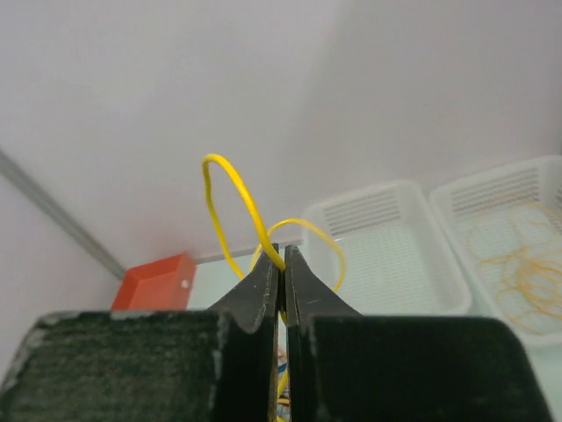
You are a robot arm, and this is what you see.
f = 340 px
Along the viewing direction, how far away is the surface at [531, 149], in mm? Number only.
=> 681
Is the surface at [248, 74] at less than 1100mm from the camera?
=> Yes.
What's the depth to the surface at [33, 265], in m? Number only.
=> 0.836
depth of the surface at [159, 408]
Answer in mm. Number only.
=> 29
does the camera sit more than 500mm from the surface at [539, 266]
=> Yes.
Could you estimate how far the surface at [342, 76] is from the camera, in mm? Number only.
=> 615
